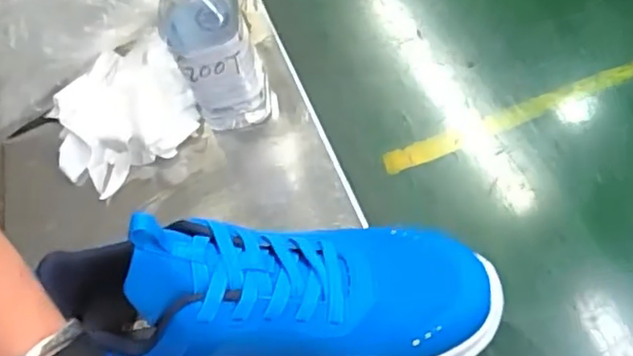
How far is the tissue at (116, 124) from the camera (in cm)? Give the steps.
Edge pixels: (59, 169), (188, 86)
Real span: about 13.4 cm
Span in pixels = sqrt((188 - 59)^2 + (169 - 86)^2) = 153 px
Focal length: about 630 px
Depth = focal length * real span / span in pixels = 630 * 13.4 / 153 = 55.2 cm
